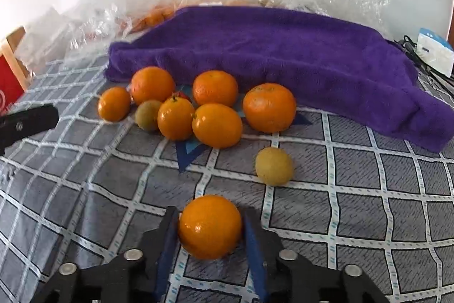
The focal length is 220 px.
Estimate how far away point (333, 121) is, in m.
0.166
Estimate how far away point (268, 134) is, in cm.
16.8
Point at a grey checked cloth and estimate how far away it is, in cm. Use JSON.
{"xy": [77, 193], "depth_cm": 14.6}
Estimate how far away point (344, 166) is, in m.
0.137
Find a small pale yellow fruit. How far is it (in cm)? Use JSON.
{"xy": [274, 166], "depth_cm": 12.9}
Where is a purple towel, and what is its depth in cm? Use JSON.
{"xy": [380, 88], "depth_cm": 13.6}
